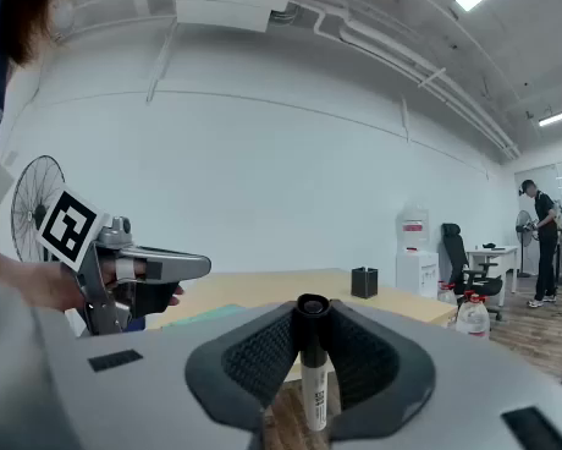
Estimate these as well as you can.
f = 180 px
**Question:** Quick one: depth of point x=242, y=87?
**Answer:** ~4.4ft.

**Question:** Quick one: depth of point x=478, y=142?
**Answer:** ~6.8ft.

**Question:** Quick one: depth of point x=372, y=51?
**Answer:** ~3.8ft.

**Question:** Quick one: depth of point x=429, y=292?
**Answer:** ~4.1ft.

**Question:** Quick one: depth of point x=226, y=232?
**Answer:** ~4.2ft.

